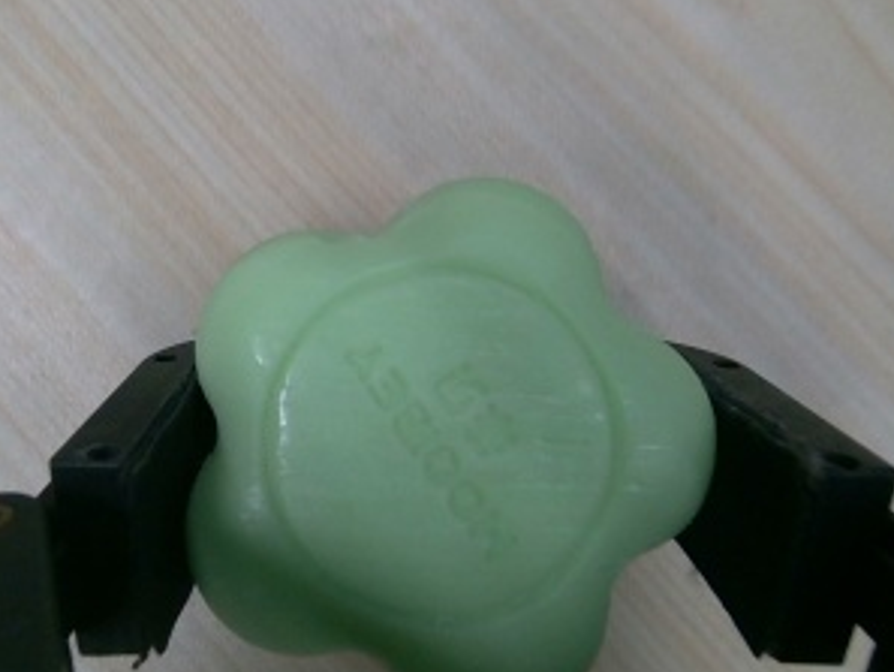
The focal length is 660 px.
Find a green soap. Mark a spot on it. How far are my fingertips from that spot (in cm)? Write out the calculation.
Where the fingertips would meet: pixel (420, 369), depth ≈ 11.2 cm
Green soap: pixel (462, 459), depth ≈ 6.8 cm
Forward = object depth - fingertip depth = 6.8 - 11.2 = -4.4 cm
Right of the fingertips ≈ 0.1 cm
Down from the fingertips ≈ 0.7 cm
Total distance = sqrt(forward^2 + right^2 + down^2) = sqrt((-4.4)^2 + 0.1^2 + 0.7^2) = 4.5 cm
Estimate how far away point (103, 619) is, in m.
0.07
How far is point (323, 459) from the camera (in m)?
0.07
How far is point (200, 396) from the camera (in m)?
0.08
